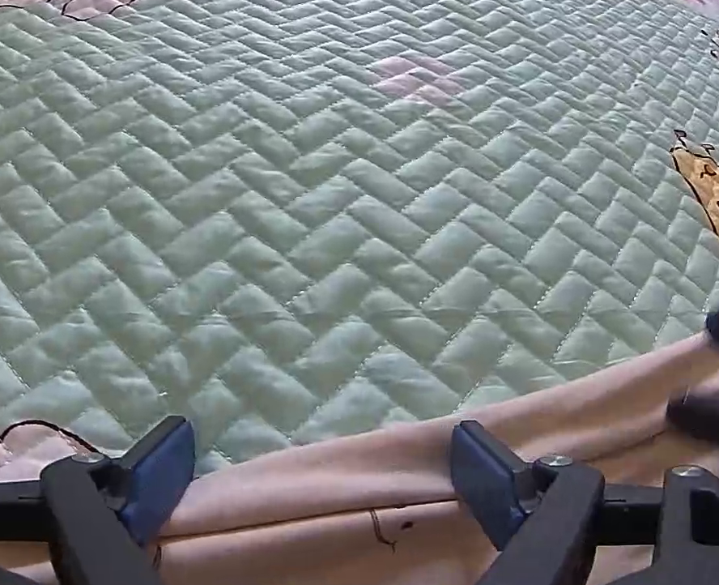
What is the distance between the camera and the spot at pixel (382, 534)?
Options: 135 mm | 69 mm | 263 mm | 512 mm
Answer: 135 mm
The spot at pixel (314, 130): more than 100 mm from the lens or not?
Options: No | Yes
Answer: Yes
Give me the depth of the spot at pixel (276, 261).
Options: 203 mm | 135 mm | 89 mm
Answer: 203 mm
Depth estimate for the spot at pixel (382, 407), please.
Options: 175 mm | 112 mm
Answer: 175 mm
